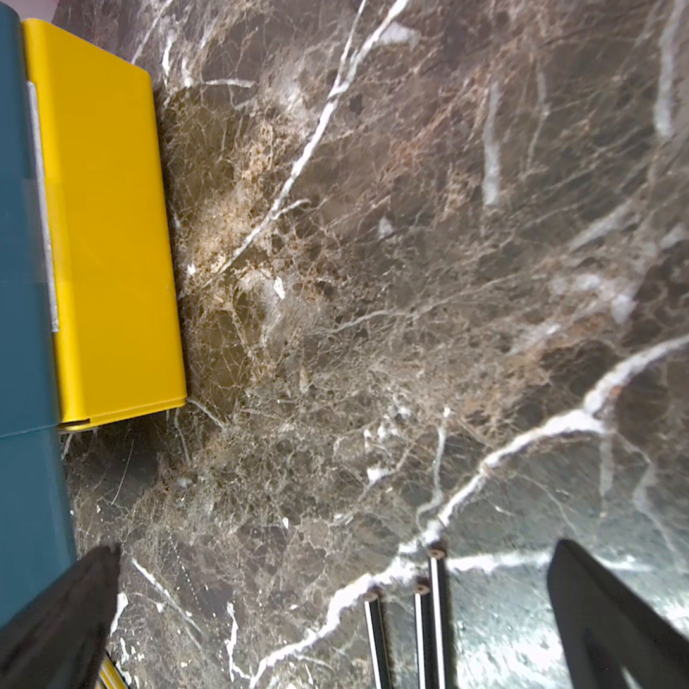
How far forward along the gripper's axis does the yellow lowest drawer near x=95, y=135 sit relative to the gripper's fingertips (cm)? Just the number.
20.0
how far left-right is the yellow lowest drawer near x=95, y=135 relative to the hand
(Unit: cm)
left: 13.4
